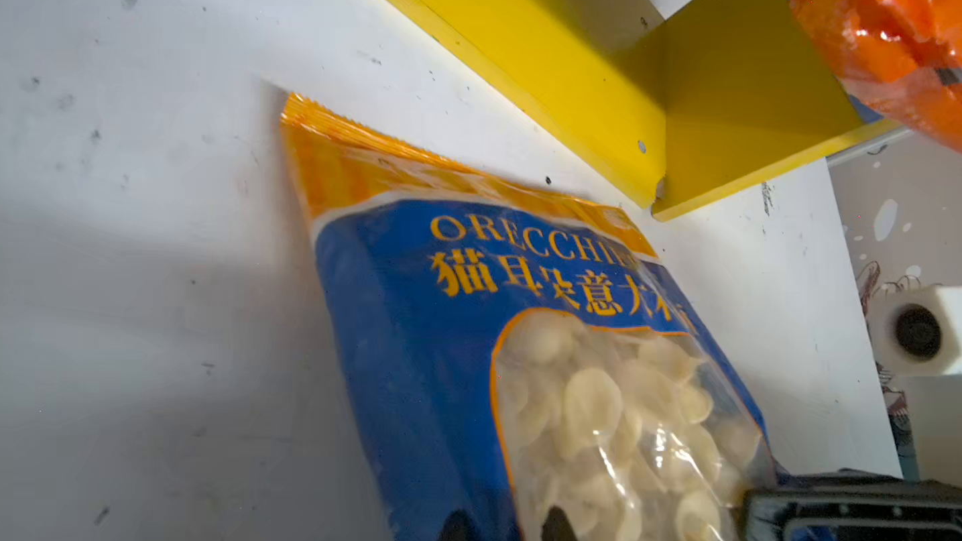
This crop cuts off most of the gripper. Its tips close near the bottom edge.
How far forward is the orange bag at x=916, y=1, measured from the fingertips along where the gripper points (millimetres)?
107

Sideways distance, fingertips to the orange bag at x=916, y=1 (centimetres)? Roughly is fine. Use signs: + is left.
-14

